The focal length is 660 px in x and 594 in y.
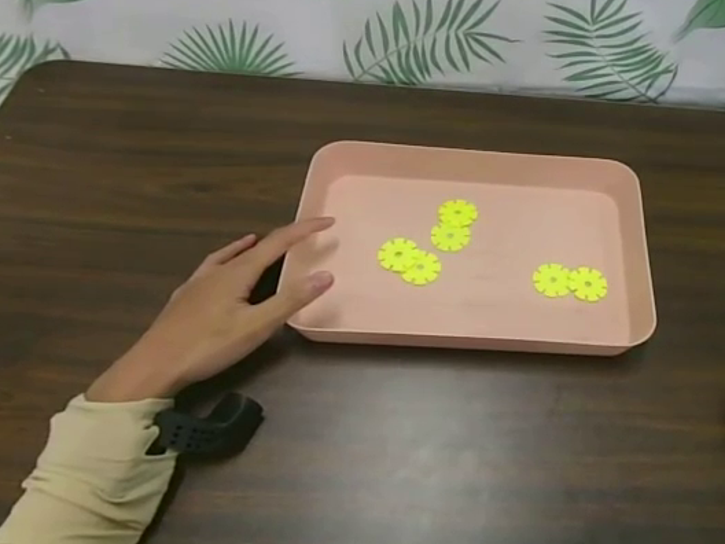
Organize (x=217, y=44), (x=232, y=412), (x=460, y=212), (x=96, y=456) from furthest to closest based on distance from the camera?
(x=217, y=44)
(x=460, y=212)
(x=232, y=412)
(x=96, y=456)

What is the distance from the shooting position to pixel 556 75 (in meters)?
0.626

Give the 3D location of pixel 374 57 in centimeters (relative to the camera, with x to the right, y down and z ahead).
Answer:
(1.0, -23.1, 63.6)

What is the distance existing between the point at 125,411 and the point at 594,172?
16.24 inches

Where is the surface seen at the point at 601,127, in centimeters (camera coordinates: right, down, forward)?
(24.0, -16.3, 62.7)

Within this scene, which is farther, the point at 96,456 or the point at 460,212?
the point at 460,212

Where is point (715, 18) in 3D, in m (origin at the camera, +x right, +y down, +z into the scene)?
(0.331, -0.268, 0.553)

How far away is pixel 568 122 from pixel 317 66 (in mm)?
259

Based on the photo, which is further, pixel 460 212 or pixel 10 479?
pixel 460 212

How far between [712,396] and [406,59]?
0.438 meters

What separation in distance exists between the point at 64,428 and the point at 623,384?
360mm

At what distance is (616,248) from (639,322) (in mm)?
75

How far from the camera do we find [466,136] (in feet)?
2.020

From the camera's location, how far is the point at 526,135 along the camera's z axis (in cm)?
61.4

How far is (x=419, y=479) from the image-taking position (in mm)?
455

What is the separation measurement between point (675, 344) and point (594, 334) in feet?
0.233

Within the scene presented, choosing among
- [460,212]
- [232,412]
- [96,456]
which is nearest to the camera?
[96,456]

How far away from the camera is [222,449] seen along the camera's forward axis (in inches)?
18.47

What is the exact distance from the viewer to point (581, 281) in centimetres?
50.9

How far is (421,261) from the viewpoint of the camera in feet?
1.733

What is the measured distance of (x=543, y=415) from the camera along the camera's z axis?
1.524 ft

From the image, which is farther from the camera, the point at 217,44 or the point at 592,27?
the point at 217,44

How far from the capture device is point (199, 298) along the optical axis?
477 millimetres
